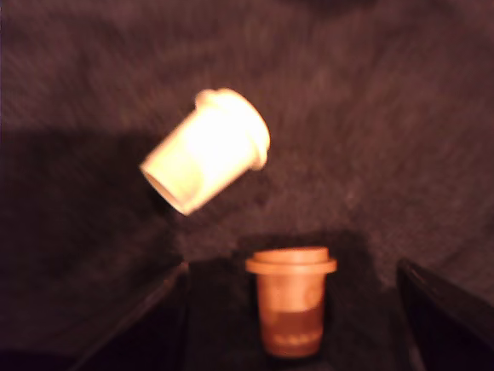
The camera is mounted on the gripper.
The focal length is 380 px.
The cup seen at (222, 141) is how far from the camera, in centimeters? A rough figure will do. 14
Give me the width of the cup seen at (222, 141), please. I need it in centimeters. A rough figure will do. 3
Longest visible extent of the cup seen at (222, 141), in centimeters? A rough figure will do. 5
